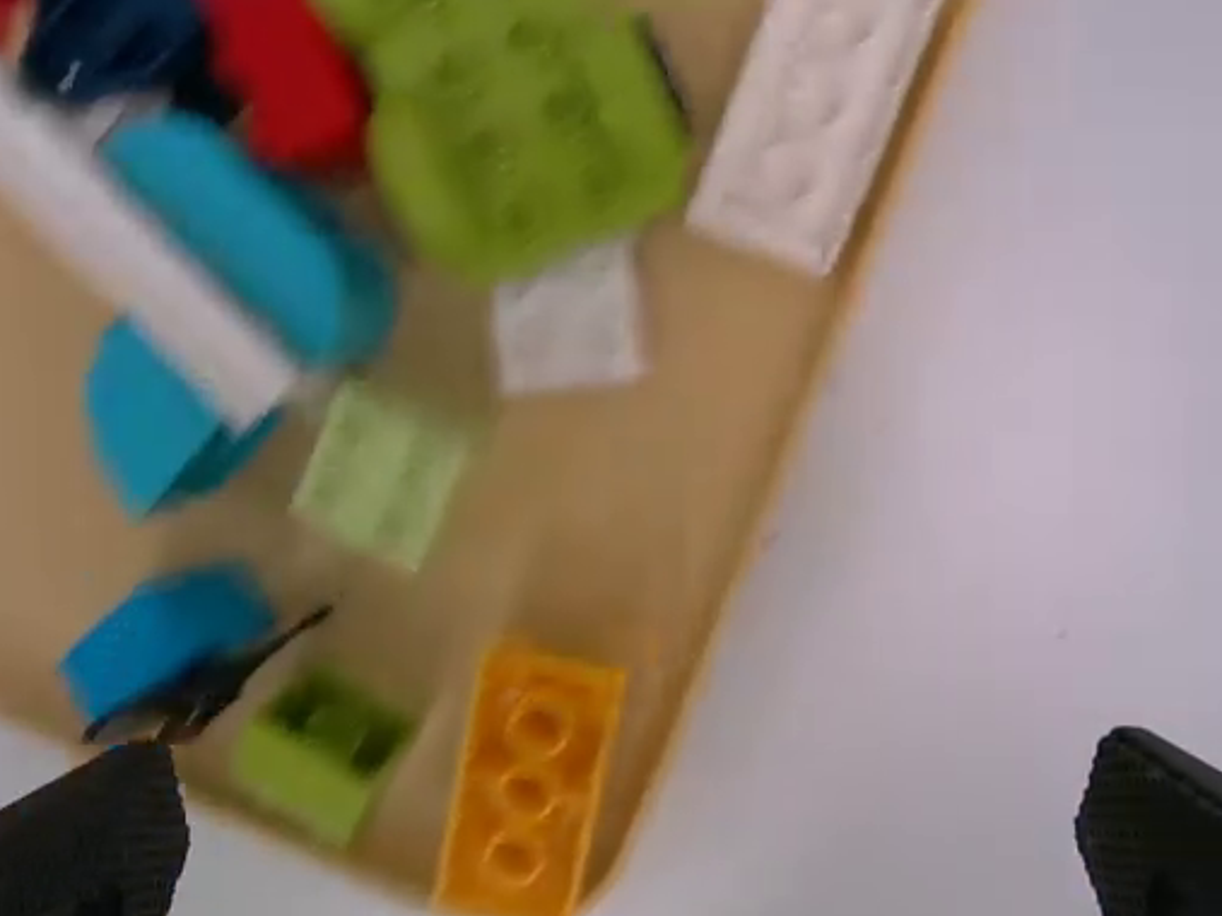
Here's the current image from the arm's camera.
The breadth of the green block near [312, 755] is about 3 cm.
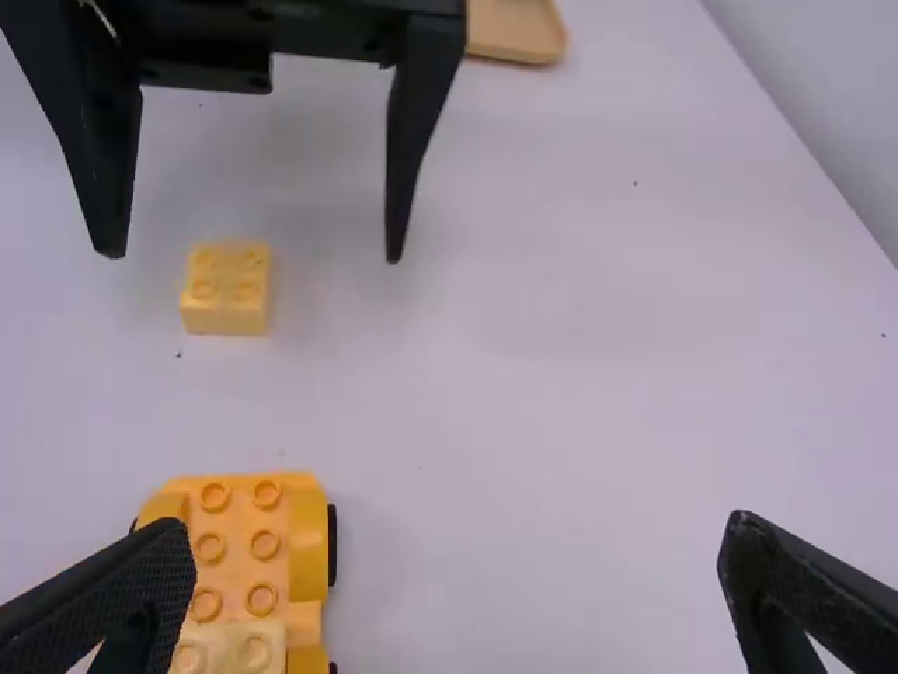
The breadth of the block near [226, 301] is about 3 cm.
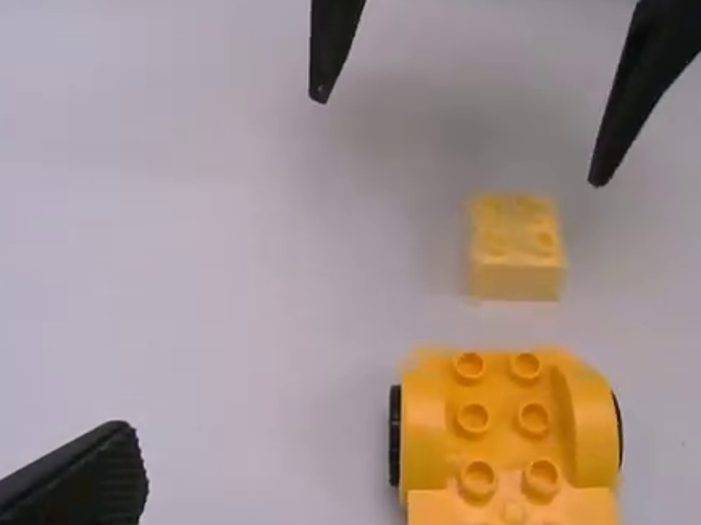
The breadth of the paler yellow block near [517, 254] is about 3 cm.
